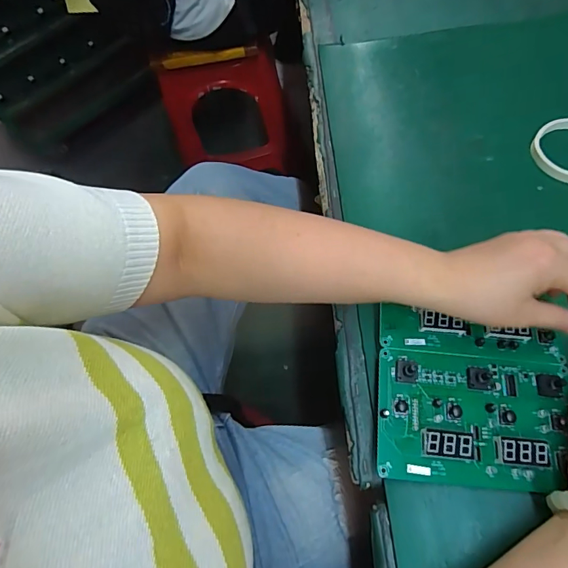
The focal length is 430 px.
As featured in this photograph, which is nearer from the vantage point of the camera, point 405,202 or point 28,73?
point 405,202

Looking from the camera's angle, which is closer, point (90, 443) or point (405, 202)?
point (90, 443)

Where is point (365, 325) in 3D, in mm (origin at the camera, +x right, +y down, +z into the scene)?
(76, 37, 393)

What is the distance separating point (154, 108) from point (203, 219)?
1351 millimetres

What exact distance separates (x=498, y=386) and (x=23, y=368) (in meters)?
0.34

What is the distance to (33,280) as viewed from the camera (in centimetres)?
24.0

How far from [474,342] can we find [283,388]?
0.78 meters

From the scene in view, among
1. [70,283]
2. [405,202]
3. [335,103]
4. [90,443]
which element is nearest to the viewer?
[90,443]

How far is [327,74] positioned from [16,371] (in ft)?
1.66

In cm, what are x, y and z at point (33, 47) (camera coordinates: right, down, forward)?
(-71.0, -67.8, 123.0)

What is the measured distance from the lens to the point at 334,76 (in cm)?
55.2

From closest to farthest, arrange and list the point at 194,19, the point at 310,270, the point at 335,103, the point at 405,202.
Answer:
the point at 310,270 → the point at 405,202 → the point at 335,103 → the point at 194,19

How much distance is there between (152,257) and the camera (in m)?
0.30

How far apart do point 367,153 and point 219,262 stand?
0.27 m

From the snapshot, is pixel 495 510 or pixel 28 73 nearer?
pixel 495 510

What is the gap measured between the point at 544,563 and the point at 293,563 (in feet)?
0.91

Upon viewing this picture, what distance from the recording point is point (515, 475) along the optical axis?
1.097 feet

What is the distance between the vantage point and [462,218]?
0.45 m

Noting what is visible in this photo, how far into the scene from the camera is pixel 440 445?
1.090 ft

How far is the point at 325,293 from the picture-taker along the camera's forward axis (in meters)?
0.34

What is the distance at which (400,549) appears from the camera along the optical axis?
1.102 ft

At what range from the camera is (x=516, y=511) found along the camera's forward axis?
1.091 ft

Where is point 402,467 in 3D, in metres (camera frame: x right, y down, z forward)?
(0.094, 0.143, 0.340)
